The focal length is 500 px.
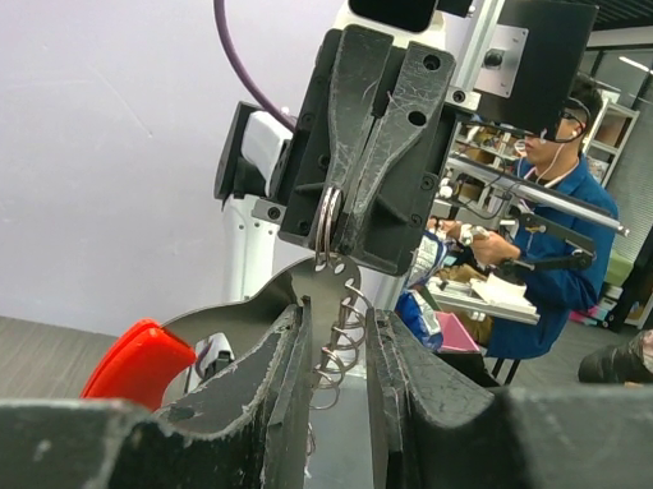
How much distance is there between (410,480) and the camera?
0.210 ft

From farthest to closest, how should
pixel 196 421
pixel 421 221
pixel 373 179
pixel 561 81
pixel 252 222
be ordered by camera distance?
pixel 561 81 > pixel 252 222 > pixel 421 221 > pixel 373 179 > pixel 196 421

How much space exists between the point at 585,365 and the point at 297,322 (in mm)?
3577

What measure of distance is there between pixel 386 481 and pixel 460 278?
4.942 feet

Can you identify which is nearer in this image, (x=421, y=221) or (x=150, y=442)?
(x=150, y=442)

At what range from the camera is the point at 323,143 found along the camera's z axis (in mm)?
209

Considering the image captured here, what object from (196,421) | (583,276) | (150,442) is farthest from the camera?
(583,276)

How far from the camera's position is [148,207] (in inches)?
29.99

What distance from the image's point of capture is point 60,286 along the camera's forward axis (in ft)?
2.528

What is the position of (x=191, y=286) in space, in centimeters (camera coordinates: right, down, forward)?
(-21.4, 6.7, 80.5)

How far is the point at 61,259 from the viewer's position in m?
0.761

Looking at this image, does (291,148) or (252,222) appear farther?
(252,222)

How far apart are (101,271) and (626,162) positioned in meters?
4.769

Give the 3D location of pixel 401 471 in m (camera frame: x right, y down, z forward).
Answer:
(0.011, 0.033, 0.072)

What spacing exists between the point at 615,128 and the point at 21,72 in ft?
16.041

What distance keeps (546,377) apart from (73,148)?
3107 millimetres

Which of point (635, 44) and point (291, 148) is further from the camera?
point (635, 44)

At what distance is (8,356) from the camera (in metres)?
0.659

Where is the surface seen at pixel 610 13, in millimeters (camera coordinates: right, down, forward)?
(2569, -2096, 4427)

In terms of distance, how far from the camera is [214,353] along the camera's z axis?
1.606ft

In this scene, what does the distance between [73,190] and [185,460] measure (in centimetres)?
78.4

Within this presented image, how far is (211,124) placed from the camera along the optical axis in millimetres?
742

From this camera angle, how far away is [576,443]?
0.032 meters
